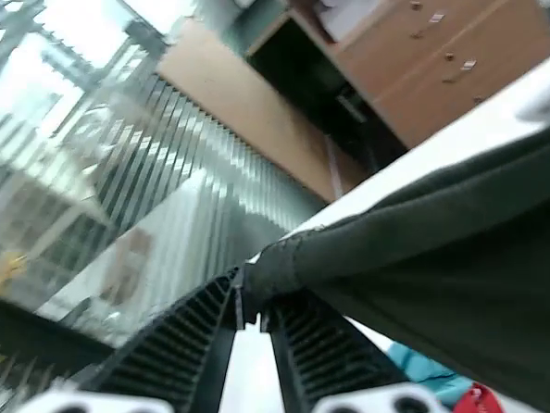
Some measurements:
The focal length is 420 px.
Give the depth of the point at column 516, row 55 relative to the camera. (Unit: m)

1.37 m

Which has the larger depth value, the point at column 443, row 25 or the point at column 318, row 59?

the point at column 318, row 59

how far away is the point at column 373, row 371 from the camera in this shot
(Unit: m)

0.08 m

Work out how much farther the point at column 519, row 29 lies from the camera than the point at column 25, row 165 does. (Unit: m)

0.40 m

